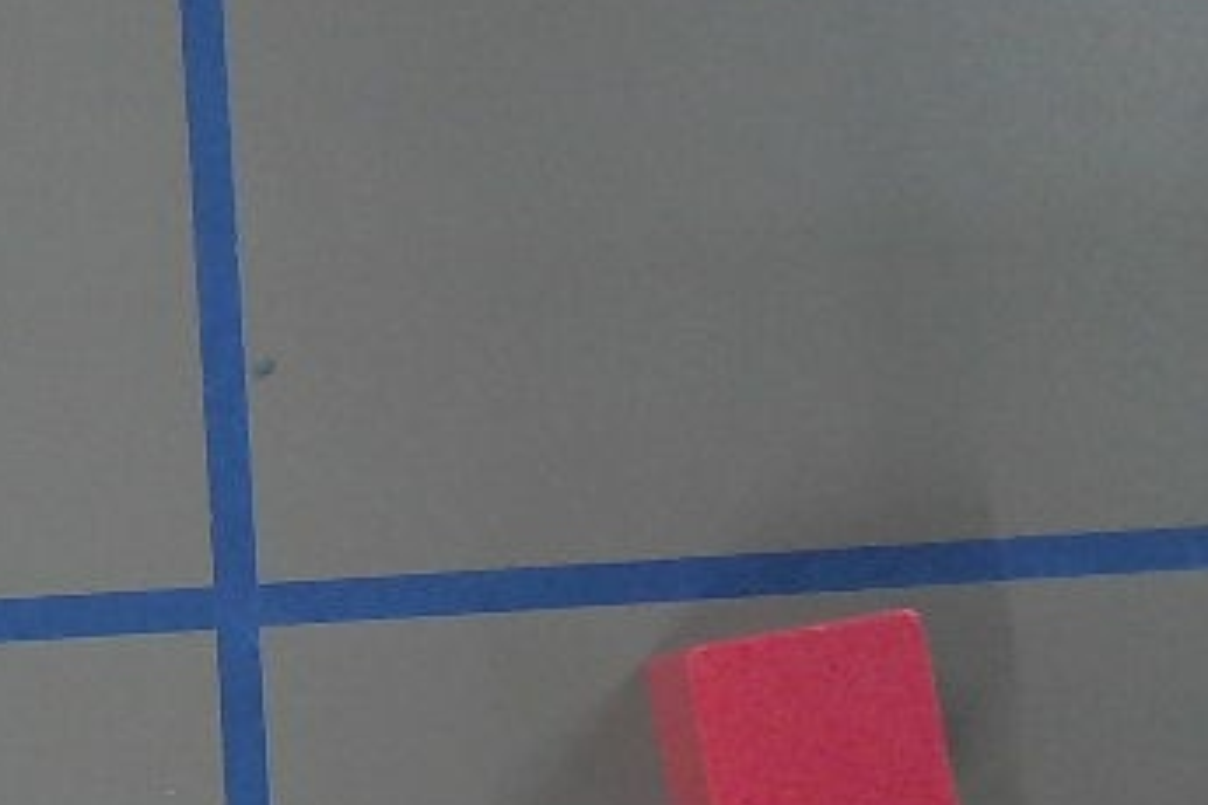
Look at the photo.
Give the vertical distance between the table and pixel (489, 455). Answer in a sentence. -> Its height is 0.0 cm.
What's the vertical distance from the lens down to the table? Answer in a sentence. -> The camera is at 37.8 cm.
